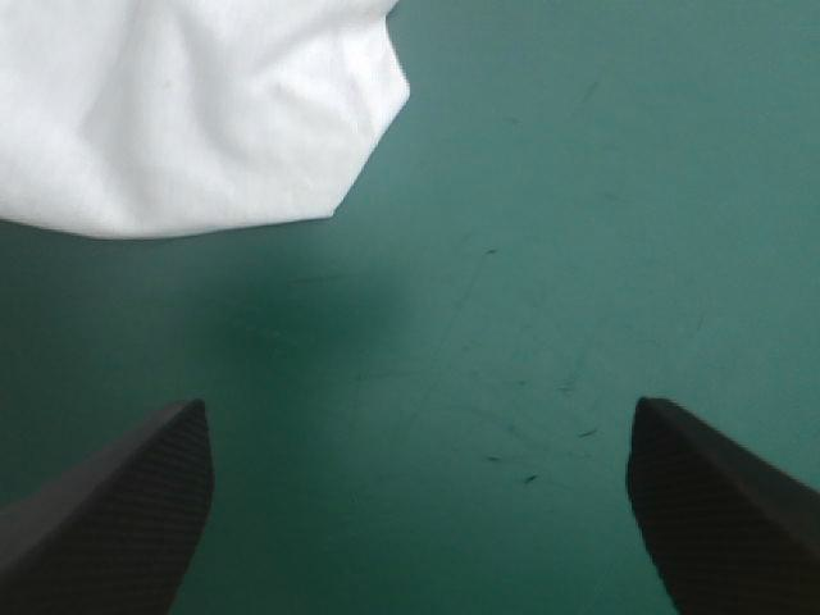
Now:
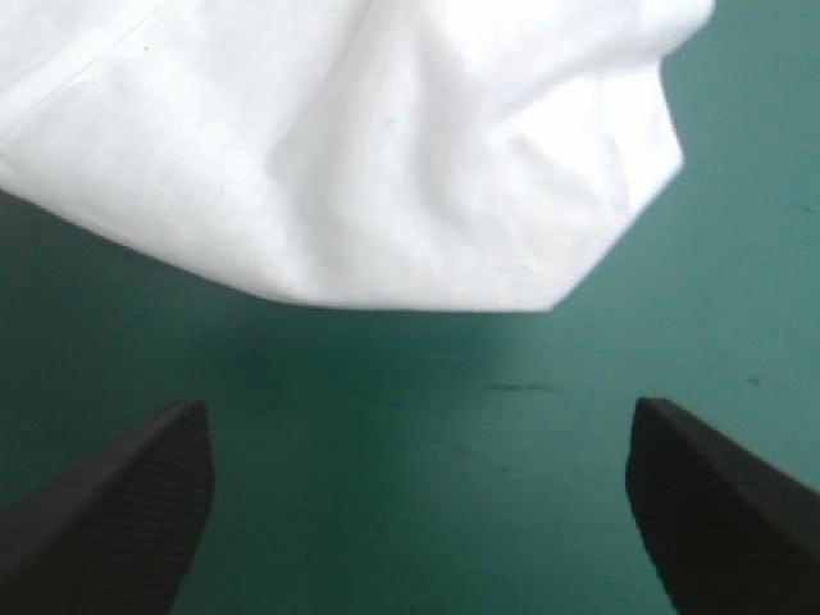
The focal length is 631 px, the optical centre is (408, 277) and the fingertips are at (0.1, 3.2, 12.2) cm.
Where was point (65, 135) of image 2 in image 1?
out of view
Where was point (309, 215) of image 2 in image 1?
[118, 165]
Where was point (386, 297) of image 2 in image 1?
[192, 220]
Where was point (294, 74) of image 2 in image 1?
[87, 59]
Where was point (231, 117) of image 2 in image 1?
[42, 97]
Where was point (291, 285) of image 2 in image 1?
[112, 221]
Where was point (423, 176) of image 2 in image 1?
[203, 123]
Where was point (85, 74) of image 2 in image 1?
out of view
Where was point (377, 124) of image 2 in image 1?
[159, 88]
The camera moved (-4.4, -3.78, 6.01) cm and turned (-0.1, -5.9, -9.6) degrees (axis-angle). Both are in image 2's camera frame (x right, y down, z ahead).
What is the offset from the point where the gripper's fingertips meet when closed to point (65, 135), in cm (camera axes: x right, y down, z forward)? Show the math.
Match in image 1: out of view, so can't triangulate
Depth by eye: about 16.7 cm
Right of the camera = (x - centre x) * depth / focal length = (65 - 408) * 16.7 / 631 = -9.1 cm
Down from the camera = (y - centre y) * depth / focal length = (135 - 277) * 16.7 / 631 = -3.8 cm
Offset = (right, down, depth) - fingertips = (-9.1, -3.8, 16.7) - (0.1, 3.2, 12.2) = (-9.2, -7.0, 4.5) cm
Would the fingertips close on that exact spot? no
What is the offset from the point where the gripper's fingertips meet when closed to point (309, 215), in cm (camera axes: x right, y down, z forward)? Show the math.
Match in image 1: (118, 165)
Lens distortion: small
Corrected for the turn = (118, 165) rotated by (0.1, 5.9, 9.6) degrees = (215, 129)
Parallax in x = 215 - 309 = -94 px
Pixels from centre = 215 - 408 = -193 px
Depth = (focal length * move right - pixels from centre * move ahead) / parallax = (631 * (-4.4) - (-193) * 6.01) / (-94) = (-2776.4 - (-1159.93)) / (-94) = -1616.47 / (-94) = 17.2 cm
Right of the camera = (x - centre x) * depth / focal length = (309 - 408) * 17.2 / 631 = -2.7 cm
Down from the camera = (y - centre y) * depth / focal length = (215 - 277) * 17.2 / 631 = -1.7 cm
Offset = (right, down, depth) - fingertips = (-2.7, -1.7, 17.2) - (0.1, 3.2, 12.2) = (-2.8, -4.9, 5.0) cm
Would the fingertips close on that exact spot? no
